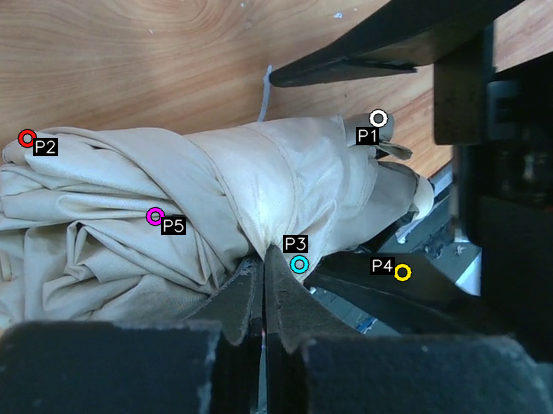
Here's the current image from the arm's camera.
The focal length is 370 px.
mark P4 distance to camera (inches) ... 6.6
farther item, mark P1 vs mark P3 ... mark P1
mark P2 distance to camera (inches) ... 4.1
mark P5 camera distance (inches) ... 4.3
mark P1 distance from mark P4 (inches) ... 2.7
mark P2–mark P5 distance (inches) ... 1.6
